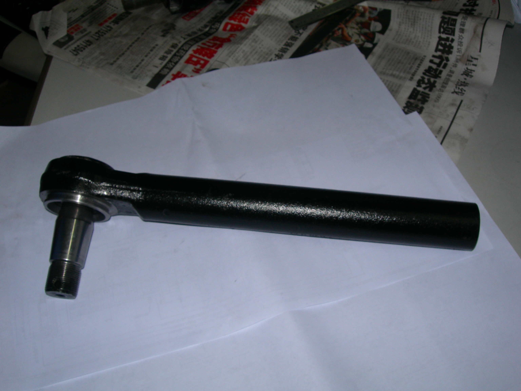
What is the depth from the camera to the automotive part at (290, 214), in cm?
47.9
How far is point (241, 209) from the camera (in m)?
0.45
